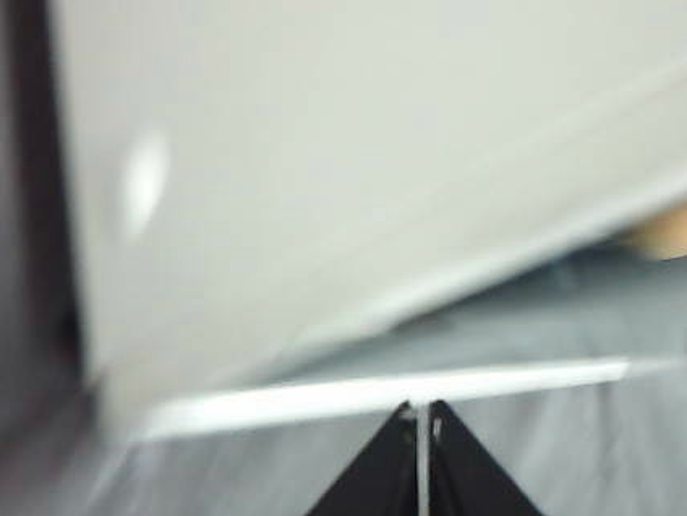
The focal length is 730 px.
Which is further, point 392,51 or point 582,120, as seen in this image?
point 392,51

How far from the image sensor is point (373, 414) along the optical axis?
278mm

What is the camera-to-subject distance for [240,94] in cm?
14.2

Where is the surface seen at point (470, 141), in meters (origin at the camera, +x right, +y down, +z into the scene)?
(0.019, -0.017, 0.108)

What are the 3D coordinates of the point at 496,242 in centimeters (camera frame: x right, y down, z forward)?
(2.3, -0.2, 10.9)

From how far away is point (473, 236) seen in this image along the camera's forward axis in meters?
0.11

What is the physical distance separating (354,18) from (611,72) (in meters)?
0.05

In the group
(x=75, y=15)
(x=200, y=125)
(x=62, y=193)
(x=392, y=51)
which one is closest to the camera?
(x=392, y=51)

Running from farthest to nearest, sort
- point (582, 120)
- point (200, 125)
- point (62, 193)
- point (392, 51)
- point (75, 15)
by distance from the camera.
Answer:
point (62, 193) → point (75, 15) → point (200, 125) → point (392, 51) → point (582, 120)

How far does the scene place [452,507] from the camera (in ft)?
0.28

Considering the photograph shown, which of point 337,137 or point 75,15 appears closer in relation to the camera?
point 337,137

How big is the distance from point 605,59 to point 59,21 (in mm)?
149

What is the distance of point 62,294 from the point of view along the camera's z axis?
0.21m

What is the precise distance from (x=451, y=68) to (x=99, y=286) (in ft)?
0.32

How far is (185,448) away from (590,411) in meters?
0.27

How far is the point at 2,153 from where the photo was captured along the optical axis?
0.687ft

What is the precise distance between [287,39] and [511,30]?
0.05m

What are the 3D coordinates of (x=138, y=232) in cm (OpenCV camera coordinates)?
(-4.3, -0.5, 16.1)

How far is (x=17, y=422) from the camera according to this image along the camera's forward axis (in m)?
0.19

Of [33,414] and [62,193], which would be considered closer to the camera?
[33,414]

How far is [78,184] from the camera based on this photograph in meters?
0.18

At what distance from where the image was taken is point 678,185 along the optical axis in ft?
0.33
